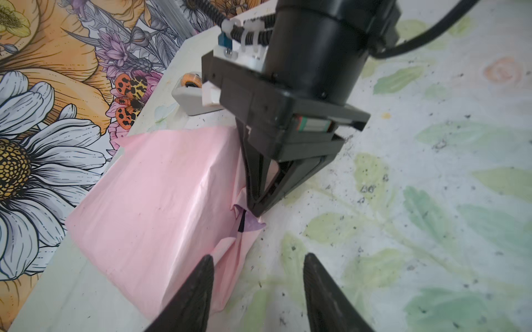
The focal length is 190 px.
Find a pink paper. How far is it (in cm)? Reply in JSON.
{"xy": [159, 213], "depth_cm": 15.4}
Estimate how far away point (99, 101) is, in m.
0.451
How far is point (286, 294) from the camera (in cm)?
15.8
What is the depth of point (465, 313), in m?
0.114
